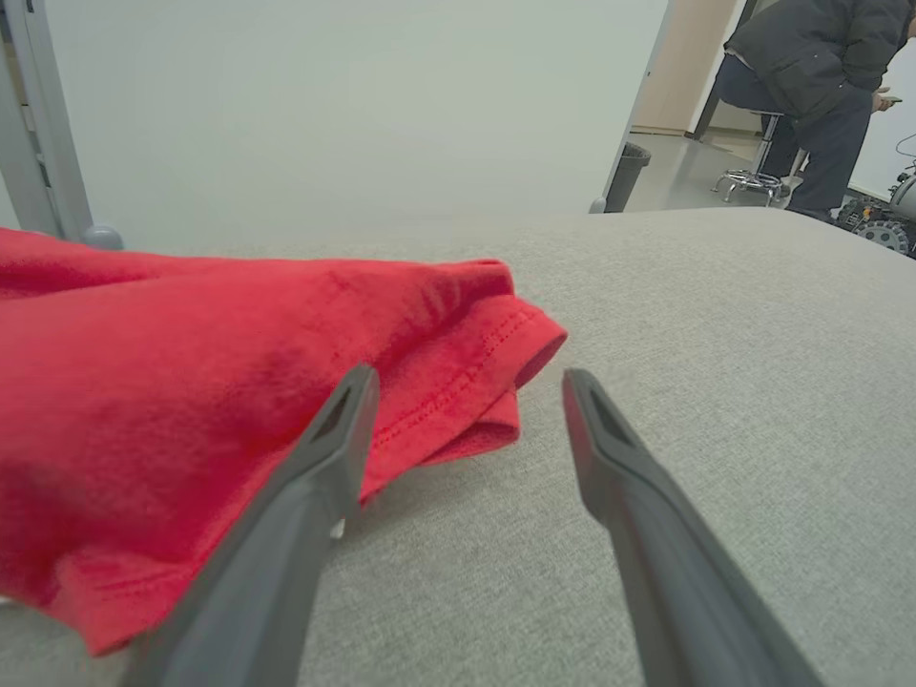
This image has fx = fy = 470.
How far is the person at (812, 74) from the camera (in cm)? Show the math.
Physical span: about 64.8 cm
Endpoints: (735, 31), (877, 111)
Apparent span = sqrt((877 - 735)^2 + (111 - 31)^2) = 163 px
Depth = focal length * physical span / apparent span = 470 * 64.8 / 163 = 186.8 cm
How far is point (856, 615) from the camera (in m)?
0.184
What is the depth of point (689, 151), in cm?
315.4
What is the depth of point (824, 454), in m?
0.261
